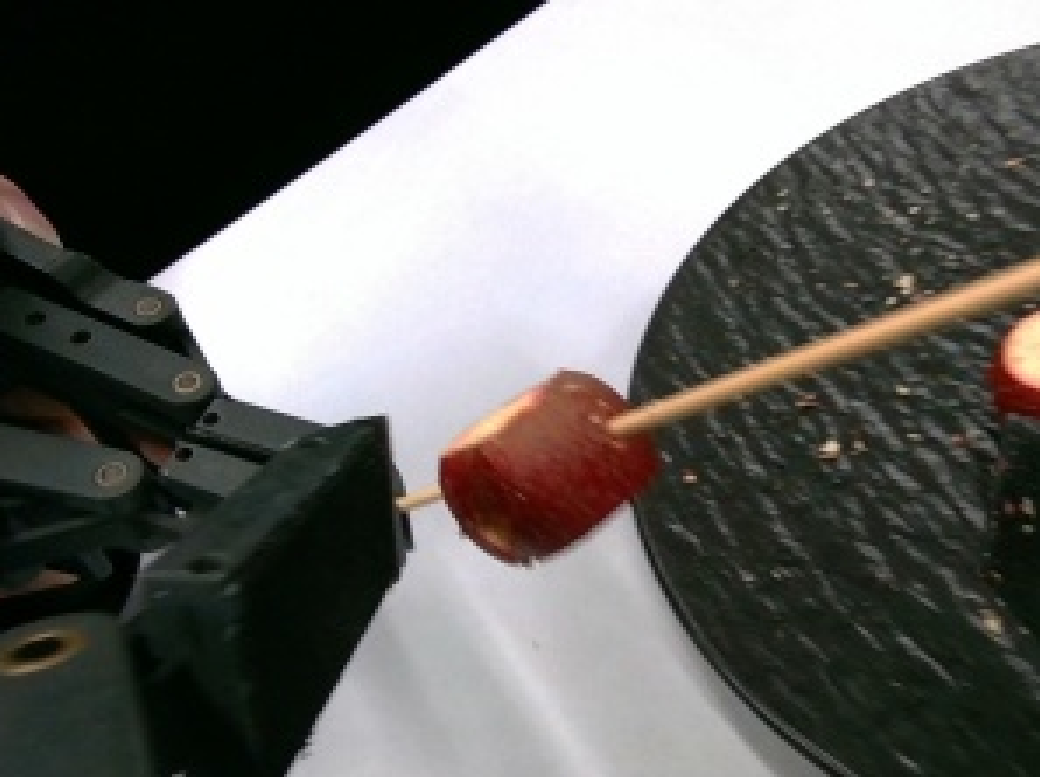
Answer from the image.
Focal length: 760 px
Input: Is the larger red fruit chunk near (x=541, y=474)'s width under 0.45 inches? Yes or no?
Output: No
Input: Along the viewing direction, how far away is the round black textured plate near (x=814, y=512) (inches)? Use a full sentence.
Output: The camera sees the round black textured plate near (x=814, y=512) at a depth of 6.3 inches.
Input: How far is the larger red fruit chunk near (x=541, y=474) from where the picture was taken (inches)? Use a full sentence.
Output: The larger red fruit chunk near (x=541, y=474) has a depth from the camera of 3.8 inches.
